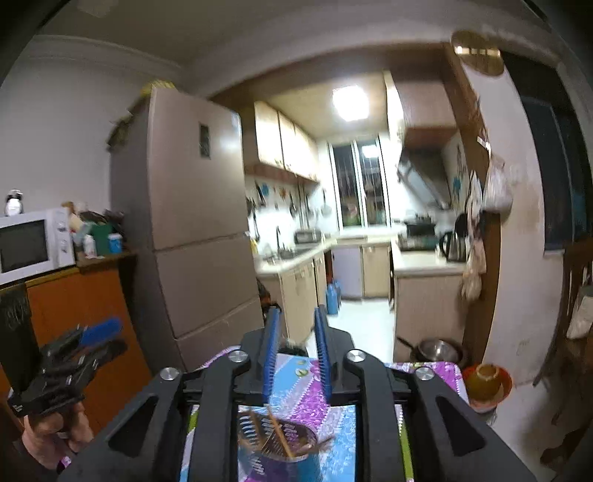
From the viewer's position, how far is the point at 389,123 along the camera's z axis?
7.399 ft

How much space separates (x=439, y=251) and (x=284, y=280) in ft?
3.960

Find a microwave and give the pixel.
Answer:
(33, 241)

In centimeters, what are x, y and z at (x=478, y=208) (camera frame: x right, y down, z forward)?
(92.3, -22.5, 86.3)

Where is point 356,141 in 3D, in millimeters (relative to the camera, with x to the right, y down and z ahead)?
(915, -1667, 3057)

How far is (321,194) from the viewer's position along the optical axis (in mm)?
3317

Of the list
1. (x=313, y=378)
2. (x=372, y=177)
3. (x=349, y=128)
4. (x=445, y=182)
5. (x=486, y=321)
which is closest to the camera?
(x=313, y=378)

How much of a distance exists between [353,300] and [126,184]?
9.250 ft

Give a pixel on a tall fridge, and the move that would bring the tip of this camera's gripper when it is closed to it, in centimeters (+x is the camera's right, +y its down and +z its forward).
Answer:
(193, 230), offset (-42.0, -12.8, 73.9)

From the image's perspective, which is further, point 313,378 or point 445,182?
point 445,182

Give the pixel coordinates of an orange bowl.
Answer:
[506,380]

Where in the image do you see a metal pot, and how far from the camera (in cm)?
(433, 349), 117.3 cm

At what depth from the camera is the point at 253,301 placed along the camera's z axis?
3.936 ft

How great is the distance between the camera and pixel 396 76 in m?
1.051

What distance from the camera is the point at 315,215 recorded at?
3.392 meters

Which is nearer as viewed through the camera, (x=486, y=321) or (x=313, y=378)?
(x=313, y=378)

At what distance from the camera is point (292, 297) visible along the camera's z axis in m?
1.823

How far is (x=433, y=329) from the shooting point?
1262 millimetres

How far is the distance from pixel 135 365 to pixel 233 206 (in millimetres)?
928

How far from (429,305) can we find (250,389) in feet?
4.894

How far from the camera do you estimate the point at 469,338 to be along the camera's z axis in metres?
1.081
